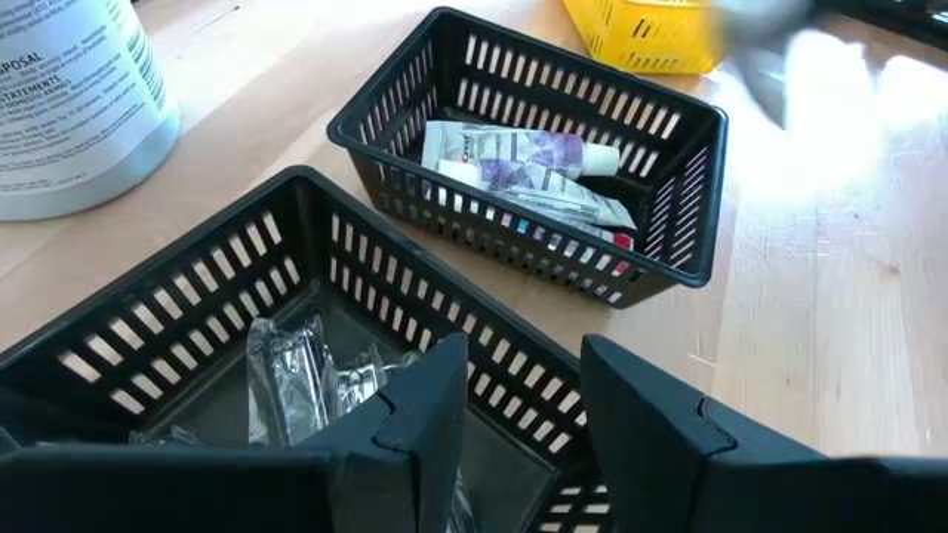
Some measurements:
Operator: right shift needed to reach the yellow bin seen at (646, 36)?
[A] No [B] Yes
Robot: B
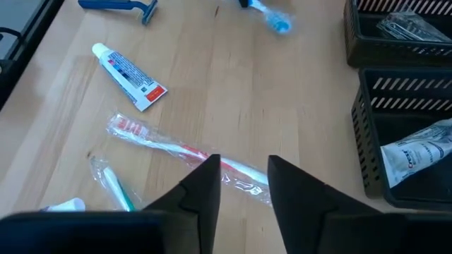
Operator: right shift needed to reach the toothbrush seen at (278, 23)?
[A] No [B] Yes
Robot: B
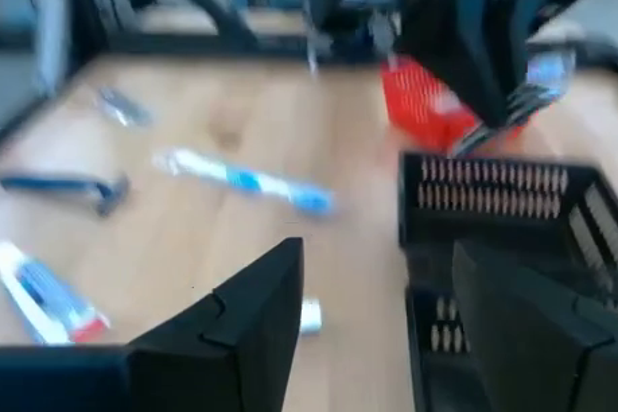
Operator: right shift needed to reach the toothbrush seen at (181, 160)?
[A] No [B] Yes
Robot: A
